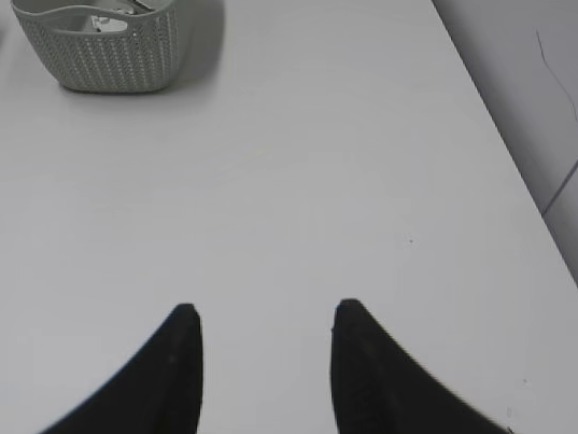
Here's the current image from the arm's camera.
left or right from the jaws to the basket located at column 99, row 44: left
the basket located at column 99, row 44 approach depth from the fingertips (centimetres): 39.5
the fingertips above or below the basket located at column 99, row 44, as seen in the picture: below
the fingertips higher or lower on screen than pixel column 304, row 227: lower
